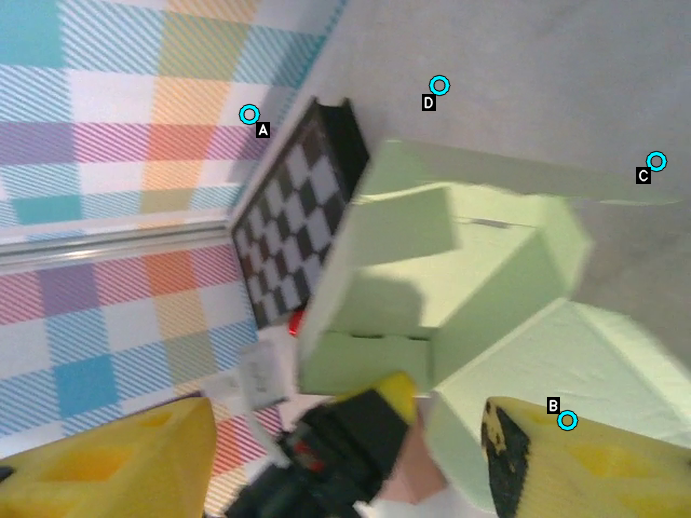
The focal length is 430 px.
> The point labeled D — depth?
About 34.9 cm from the camera.
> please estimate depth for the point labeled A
It's 59.6 cm away.
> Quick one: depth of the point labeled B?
The camera is 7.7 cm from the point labeled B.
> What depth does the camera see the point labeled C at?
23.1 cm from the camera.
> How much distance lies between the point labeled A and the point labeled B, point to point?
59.5 cm
